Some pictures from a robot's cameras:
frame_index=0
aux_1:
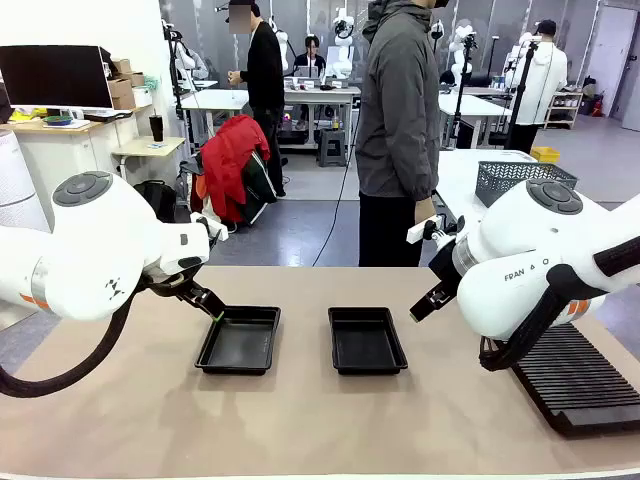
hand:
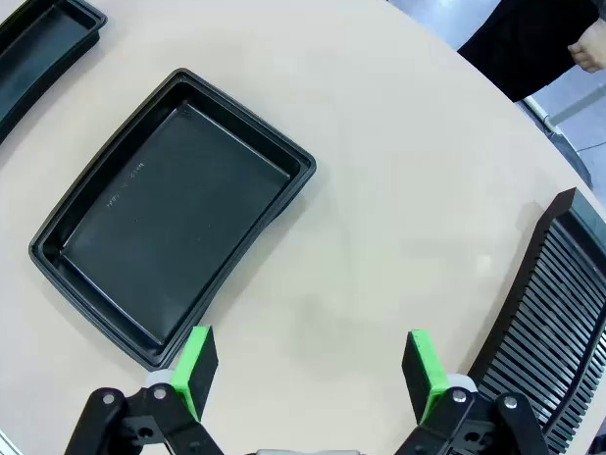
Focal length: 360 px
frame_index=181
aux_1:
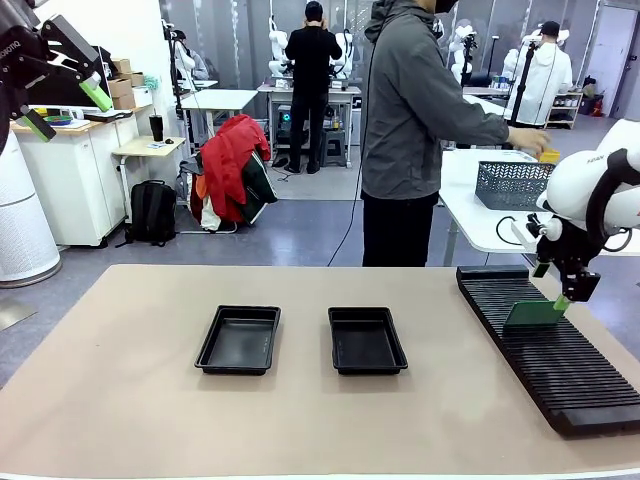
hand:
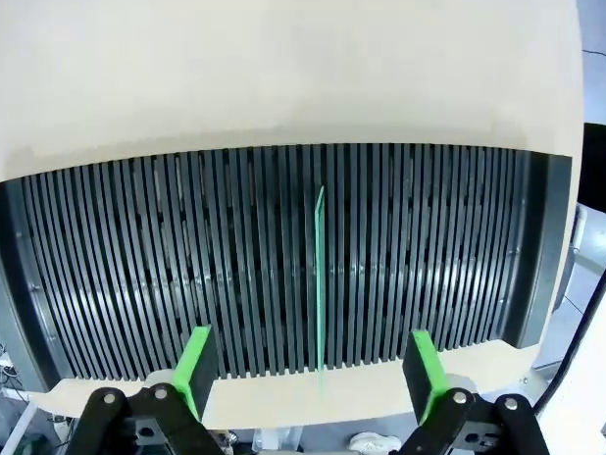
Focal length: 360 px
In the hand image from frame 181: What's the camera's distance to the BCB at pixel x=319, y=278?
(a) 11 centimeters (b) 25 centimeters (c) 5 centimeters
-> (b)
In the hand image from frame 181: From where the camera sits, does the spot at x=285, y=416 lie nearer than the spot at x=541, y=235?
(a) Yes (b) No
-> (b)
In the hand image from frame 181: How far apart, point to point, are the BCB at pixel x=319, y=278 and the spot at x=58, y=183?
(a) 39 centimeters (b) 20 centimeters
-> (b)
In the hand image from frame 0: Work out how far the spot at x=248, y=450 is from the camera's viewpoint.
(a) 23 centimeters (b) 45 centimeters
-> (a)
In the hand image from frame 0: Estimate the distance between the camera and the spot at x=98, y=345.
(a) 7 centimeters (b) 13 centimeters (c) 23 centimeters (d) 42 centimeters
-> (c)
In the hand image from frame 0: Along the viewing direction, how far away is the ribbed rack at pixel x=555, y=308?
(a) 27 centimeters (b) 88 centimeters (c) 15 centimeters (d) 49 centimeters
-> (a)
